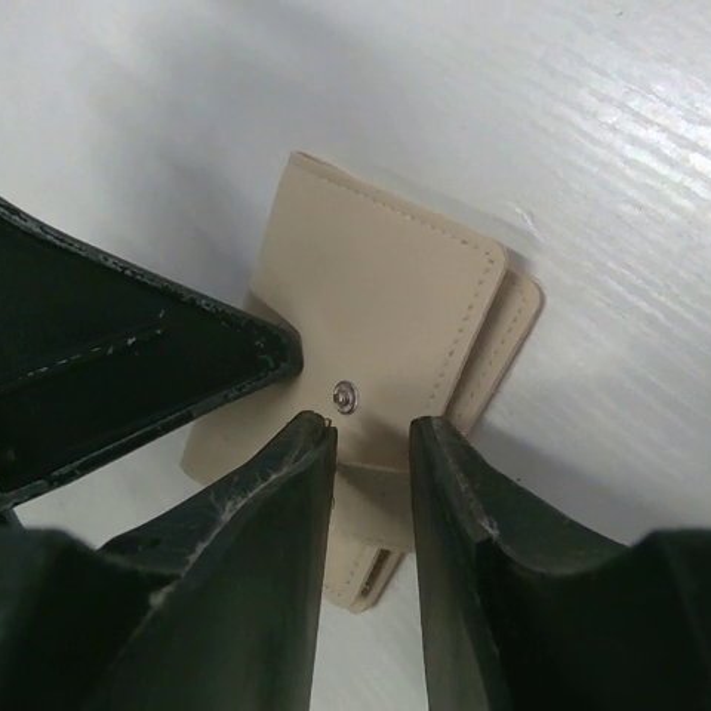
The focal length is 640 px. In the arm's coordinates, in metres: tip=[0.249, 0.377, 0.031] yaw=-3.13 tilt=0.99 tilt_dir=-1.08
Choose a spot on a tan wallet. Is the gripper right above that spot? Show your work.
Tan wallet: pixel (405, 302)
Where the gripper would land: (400, 424)
Offset right in the image ~ 0.000 m
Offset up in the image ~ 0.031 m
Image right, in the arm's axes = (cos(yaw), sin(yaw)) = (cos(-3.13), sin(-3.13)) = (-1.000, -0.012)
Image up, in the arm's axes = (-sin(yaw), cos(yaw)) = (0.012, -1.000)
Move = offset right * image right + offset up * image up = 0.000 * (-1.000, -0.012) + 0.031 * (0.012, -1.000) = (0.000, -0.031) m
Target = tip + move = (0.249, 0.377) + (0.000, -0.031) = (0.249, 0.346) m
Length of the move = sqrt(0.000**2 + (-0.031)**2) = 0.031 m
Lined up (within 0.02 m)? 0.031 >= 0.02, so no
